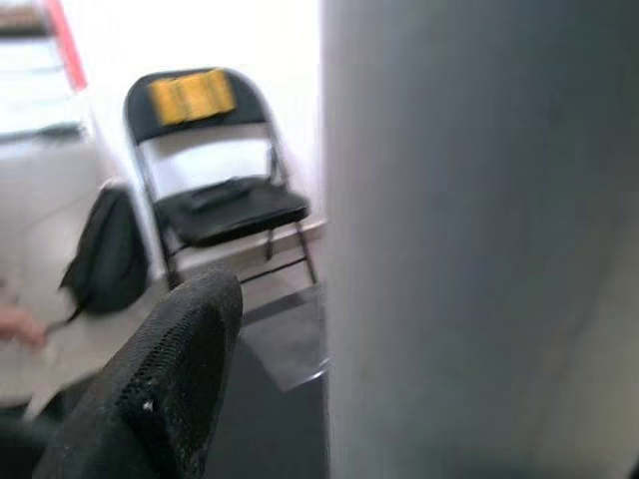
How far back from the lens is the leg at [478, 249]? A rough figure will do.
Roughly 0.05 m.

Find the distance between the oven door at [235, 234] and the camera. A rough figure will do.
I can't find the oven door in this picture.

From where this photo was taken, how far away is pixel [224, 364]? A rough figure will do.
The camera is 0.08 m from pixel [224, 364].

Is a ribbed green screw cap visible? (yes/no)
no

